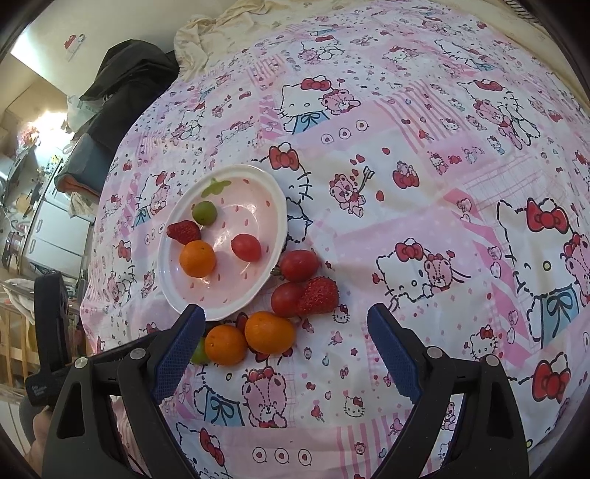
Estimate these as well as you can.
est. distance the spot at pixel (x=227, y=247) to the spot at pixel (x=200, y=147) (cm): 21.6
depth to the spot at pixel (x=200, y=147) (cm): 36.3
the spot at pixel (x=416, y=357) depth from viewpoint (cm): 6.5
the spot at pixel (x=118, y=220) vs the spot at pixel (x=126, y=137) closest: spot at pixel (x=118, y=220)
